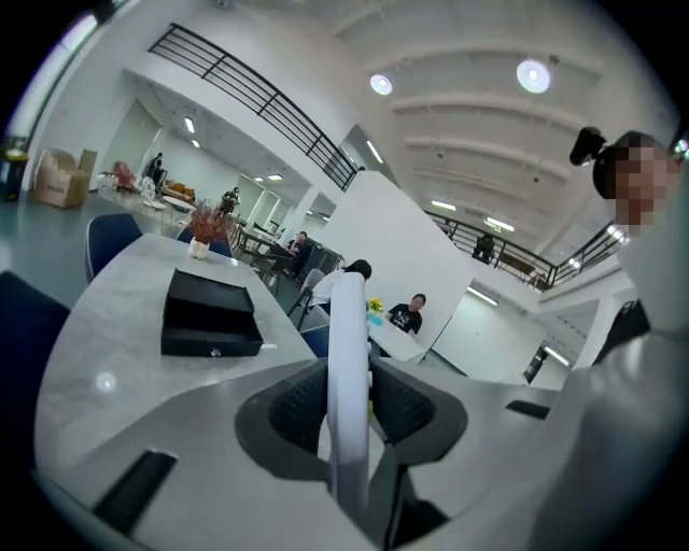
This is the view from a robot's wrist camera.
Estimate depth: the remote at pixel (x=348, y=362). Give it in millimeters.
87 mm.
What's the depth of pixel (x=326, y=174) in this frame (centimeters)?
Around 380.8 cm.
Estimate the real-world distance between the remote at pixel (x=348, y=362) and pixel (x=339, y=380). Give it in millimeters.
I get 12 mm.
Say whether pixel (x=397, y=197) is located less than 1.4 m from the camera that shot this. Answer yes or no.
No.
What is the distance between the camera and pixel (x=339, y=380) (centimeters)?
Around 8.4 cm.
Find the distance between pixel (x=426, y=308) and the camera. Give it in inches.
Its depth is about 99.0 in.
